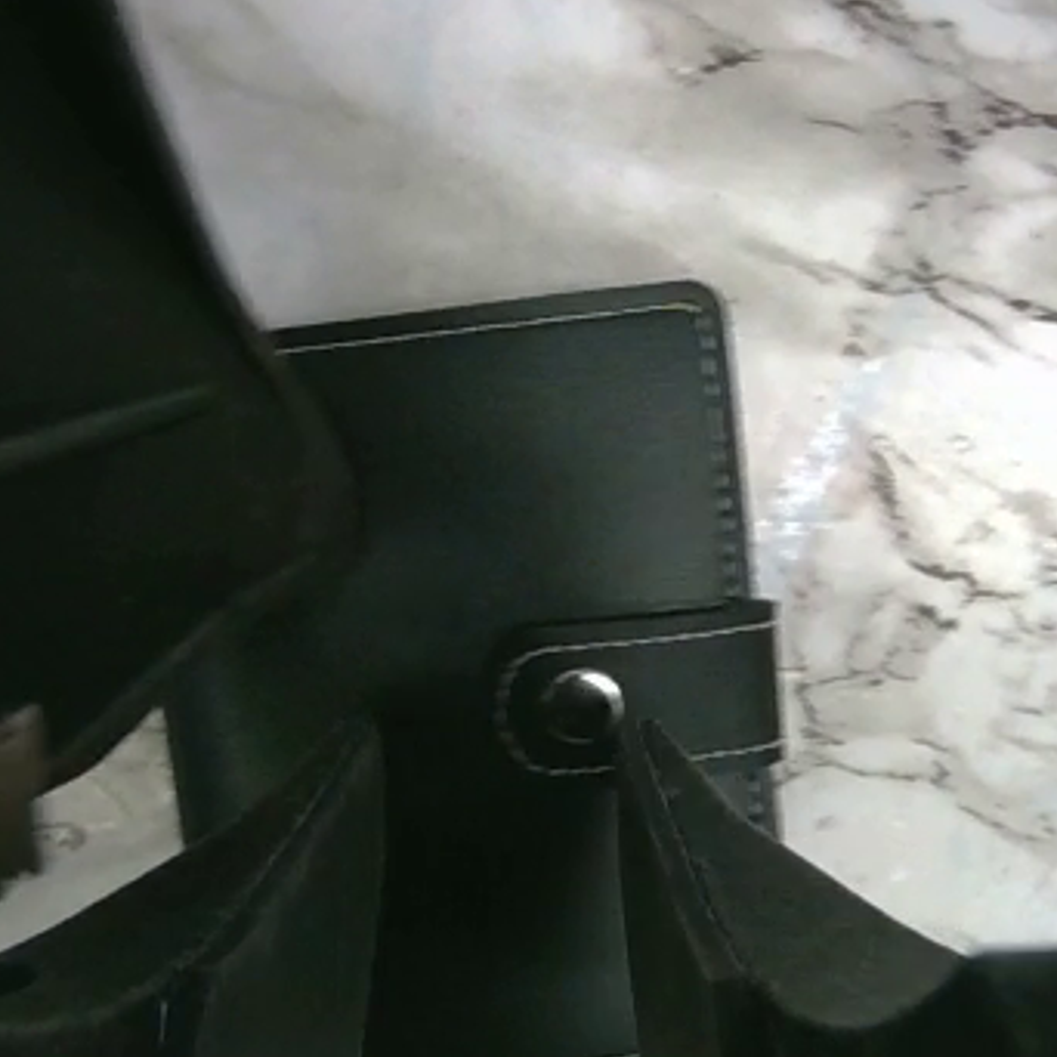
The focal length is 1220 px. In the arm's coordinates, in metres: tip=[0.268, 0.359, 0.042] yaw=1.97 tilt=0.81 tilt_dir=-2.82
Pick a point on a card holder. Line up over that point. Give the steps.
Card holder: pixel (548, 585)
Going straight down, the gripper lands at: (494, 740)
Offset right in the picture ≈ 0.007 m
Offset up in the picture ≈ 0.020 m
Picture right, in the arm's axes = (cos(yaw), sin(yaw)) = (cos(1.97), sin(1.97)) = (-0.389, 0.921)
Picture up, in the arm's axes = (-sin(yaw), cos(yaw)) = (-0.921, -0.389)
Move = offset right * picture right + offset up * picture up = 0.007 * (-0.389, 0.921) + 0.020 * (-0.921, -0.389) = (-0.021, -0.001) m
Goal = tip + move = (0.268, 0.359) + (-0.021, -0.001) = (0.247, 0.358) m
Distance to move = sqrt((-0.021)^2 + (-0.001)^2) = 0.021 m
Lined up before moving (within 0.02 m)? 0.021 >= 0.02, so no
